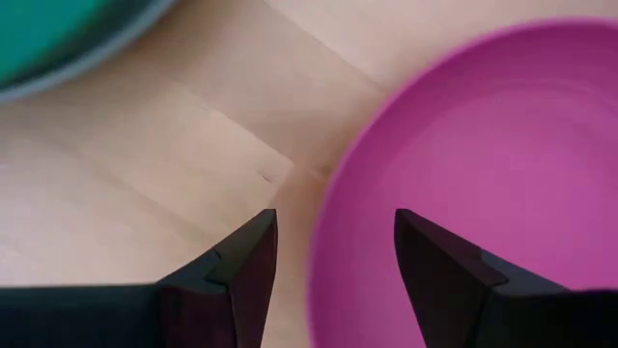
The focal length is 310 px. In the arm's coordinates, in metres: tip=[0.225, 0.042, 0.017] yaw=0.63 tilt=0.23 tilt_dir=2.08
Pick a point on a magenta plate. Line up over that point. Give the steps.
Magenta plate: at (486, 151)
Going straight down, the gripper lands at: (332, 209)
Error right in the image ≈ 0.069 m
Error up in the image ≈ 0.025 m
Image right, in the arm's axes = (cos(yaw), sin(yaw)) = (cos(0.63), sin(0.63)) = (0.808, 0.589)
Image up, in the arm's axes = (-sin(yaw), cos(yaw)) = (-0.589, 0.808)
Move = error right * image right + error up * image up = 0.069 * (0.808, 0.589) + 0.025 * (-0.589, 0.808) = (0.041, 0.061) m
Goal = tip + move = (0.225, 0.042) + (0.041, 0.061) = (0.266, 0.103) m
Length of the move = sqrt(0.041^2 + 0.061^2) = 0.073 m
Lined up already (within 0.02 m)? 0.073 >= 0.02, so no
